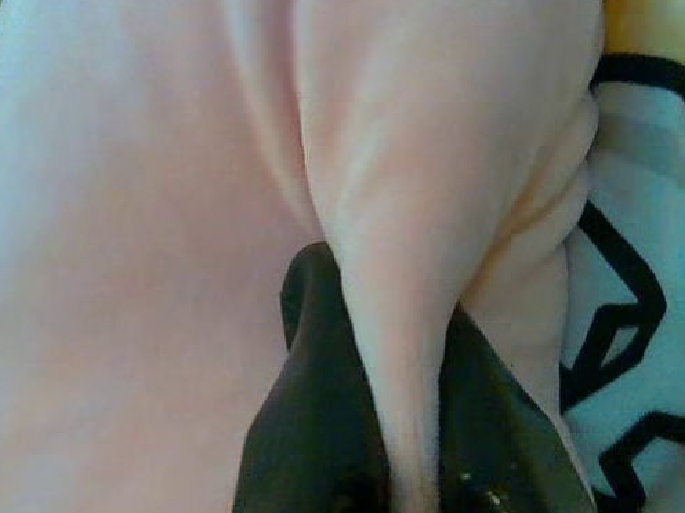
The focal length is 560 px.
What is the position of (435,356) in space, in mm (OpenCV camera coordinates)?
(11, 12, 65)

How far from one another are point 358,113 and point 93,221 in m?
0.06

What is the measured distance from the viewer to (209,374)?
0.337ft

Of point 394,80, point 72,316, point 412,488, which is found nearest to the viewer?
point 412,488

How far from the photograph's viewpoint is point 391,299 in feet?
0.22

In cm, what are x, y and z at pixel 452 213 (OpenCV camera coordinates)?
(1.4, -0.6, 7.3)

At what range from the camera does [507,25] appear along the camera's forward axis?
86 millimetres

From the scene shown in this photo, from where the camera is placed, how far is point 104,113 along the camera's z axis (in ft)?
0.38

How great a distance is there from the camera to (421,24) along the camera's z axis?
0.278 ft

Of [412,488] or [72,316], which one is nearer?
[412,488]

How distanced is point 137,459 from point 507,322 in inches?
2.81

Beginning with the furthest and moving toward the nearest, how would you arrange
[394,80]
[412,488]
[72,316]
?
[72,316] > [394,80] > [412,488]

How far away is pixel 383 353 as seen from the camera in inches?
2.52

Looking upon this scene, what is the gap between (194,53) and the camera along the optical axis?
11.1 cm

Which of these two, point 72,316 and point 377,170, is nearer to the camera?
point 377,170

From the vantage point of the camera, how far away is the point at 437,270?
6.9 cm

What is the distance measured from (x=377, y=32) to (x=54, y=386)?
9.1 cm

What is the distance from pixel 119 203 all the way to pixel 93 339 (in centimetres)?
2.8

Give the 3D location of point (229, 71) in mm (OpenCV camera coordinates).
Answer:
(-22, -36, 108)

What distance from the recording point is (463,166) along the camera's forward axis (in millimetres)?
77

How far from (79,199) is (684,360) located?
130 millimetres
